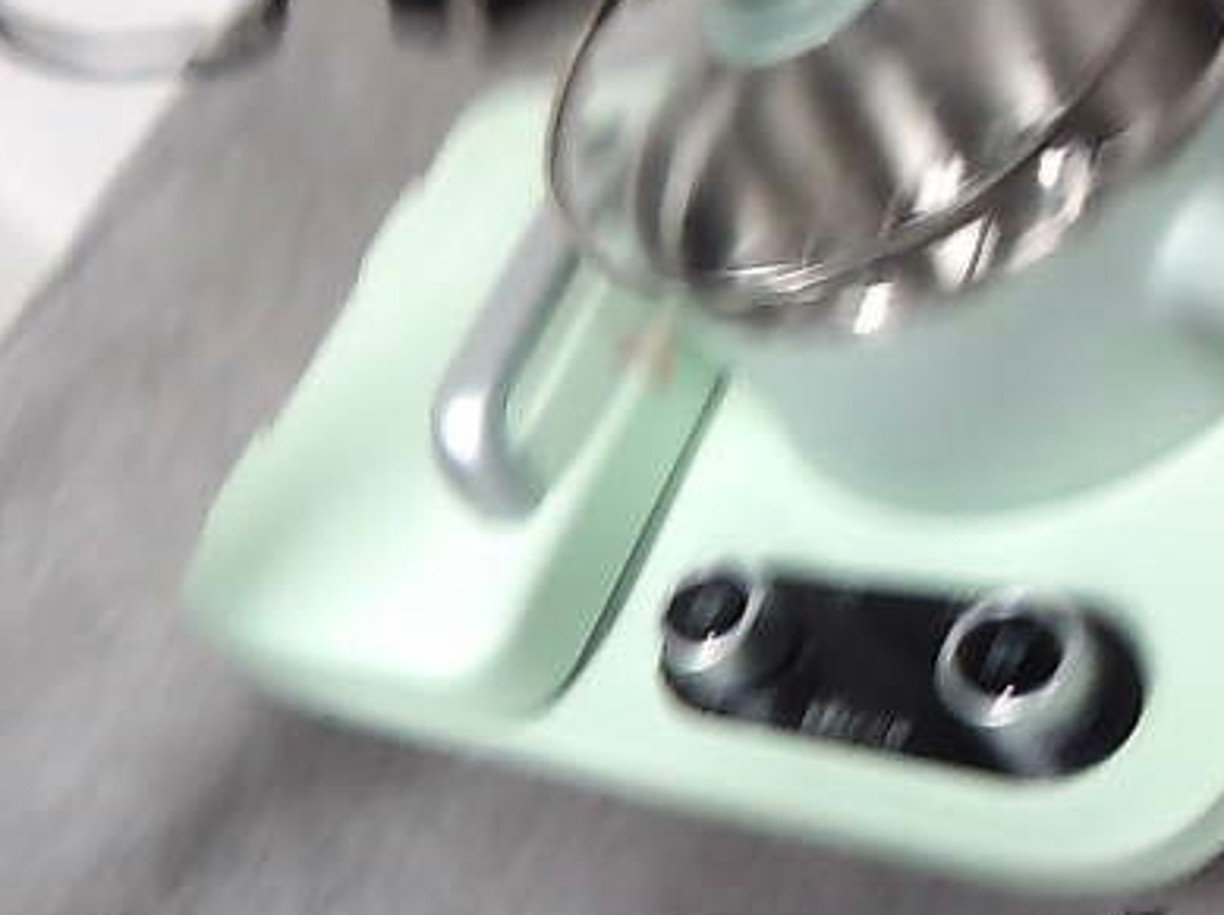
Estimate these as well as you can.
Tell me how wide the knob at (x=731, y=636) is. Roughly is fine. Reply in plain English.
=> 35 millimeters
